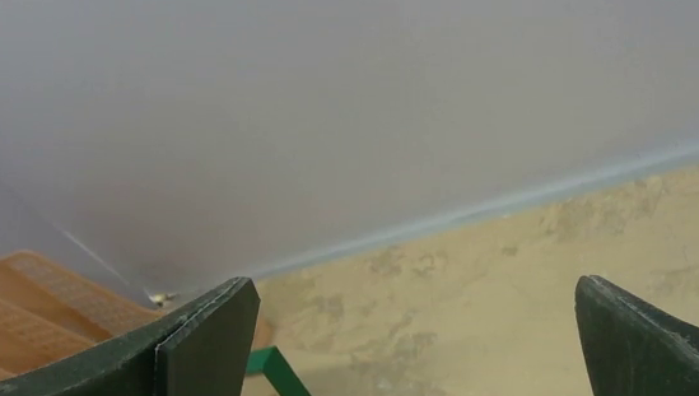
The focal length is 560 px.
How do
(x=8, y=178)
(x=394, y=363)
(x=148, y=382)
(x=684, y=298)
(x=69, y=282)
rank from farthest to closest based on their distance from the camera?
(x=8, y=178), (x=69, y=282), (x=394, y=363), (x=684, y=298), (x=148, y=382)

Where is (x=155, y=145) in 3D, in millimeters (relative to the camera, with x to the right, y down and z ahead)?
(-274, -74, 842)

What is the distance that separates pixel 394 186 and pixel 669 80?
1.265ft

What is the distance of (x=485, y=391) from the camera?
1.928 feet

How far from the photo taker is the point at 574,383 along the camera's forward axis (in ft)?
1.764

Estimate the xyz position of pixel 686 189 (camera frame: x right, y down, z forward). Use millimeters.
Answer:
(412, -12, 629)

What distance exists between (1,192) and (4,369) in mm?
319

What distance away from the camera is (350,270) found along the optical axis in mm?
858

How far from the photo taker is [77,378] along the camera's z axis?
84 millimetres

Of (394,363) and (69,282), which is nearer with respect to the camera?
(394,363)

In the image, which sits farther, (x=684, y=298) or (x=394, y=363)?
(x=394, y=363)

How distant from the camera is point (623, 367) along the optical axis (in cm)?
10.7

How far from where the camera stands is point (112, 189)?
927 mm

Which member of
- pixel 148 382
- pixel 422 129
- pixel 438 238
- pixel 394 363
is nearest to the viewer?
pixel 148 382

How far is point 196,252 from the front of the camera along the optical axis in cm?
100.2

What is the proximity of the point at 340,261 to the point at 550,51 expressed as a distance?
1.477 ft

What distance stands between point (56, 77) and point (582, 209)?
0.716 metres

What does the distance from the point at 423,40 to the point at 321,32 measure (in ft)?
0.392

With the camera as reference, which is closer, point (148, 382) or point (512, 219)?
point (148, 382)

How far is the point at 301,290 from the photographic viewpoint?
2.914ft

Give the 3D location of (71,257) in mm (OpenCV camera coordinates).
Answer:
(-476, 106, 1017)

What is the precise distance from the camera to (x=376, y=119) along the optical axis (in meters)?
0.735

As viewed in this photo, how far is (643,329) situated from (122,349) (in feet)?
0.308
